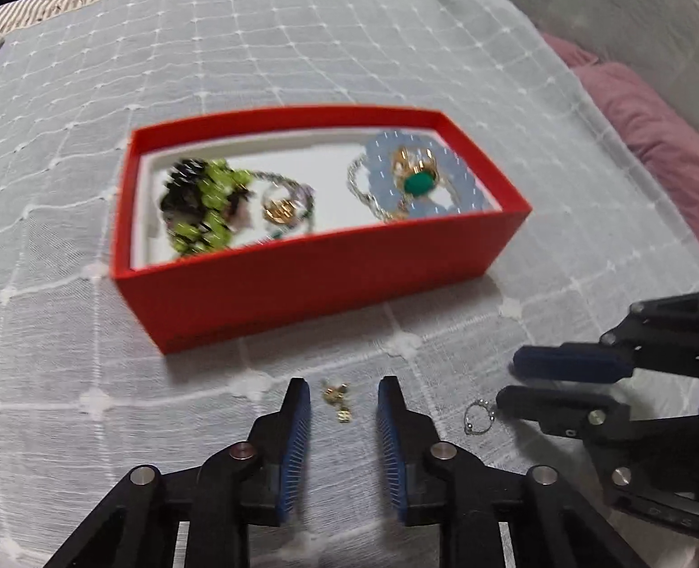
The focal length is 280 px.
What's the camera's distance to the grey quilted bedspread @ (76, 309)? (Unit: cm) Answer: 12.5
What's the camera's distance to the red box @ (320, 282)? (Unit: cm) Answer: 12.7
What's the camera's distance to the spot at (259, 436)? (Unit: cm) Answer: 8.5
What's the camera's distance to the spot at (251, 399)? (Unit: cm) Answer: 12.5
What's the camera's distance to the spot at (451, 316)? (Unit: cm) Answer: 16.6
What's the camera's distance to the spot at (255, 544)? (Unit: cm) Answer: 9.0
